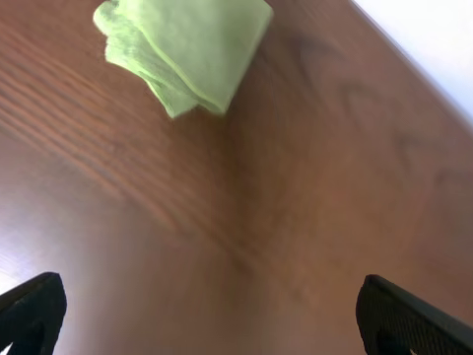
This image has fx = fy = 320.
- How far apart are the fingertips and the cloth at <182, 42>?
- 244 mm.
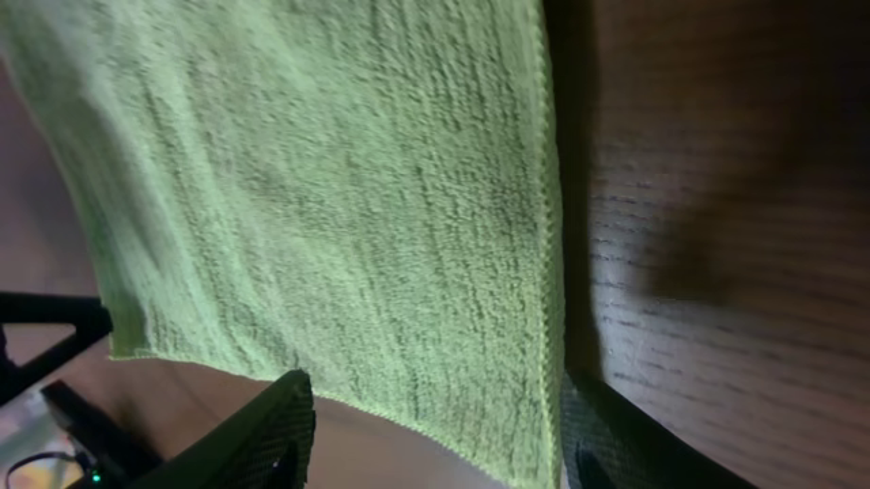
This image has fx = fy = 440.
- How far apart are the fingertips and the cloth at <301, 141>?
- 92 mm.
